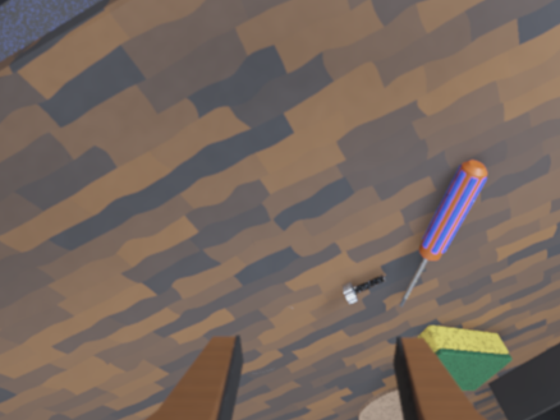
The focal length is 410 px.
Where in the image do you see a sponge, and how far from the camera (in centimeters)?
(467,354), 33.1 centimeters

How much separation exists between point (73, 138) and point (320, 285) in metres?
0.175

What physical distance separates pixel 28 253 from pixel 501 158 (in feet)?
0.894

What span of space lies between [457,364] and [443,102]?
24.2 centimetres

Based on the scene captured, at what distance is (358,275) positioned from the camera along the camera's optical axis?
285mm

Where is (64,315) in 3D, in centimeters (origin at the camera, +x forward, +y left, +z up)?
(26.9, 13.2, -6.6)

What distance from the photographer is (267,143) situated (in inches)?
8.16

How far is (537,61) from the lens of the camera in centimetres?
19.6

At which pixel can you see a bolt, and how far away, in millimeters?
[359, 287], 282 millimeters

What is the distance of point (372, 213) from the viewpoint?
24.9 cm

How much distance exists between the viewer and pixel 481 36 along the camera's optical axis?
0.603 ft

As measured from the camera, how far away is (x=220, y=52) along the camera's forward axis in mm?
176

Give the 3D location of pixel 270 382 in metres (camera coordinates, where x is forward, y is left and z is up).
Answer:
(0.364, 0.007, -0.153)

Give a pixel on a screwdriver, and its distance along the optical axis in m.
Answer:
(449, 215), 0.239 m

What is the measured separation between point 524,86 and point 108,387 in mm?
353

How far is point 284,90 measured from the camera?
0.190m

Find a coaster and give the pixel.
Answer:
(381,410)

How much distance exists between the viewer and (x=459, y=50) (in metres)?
0.187
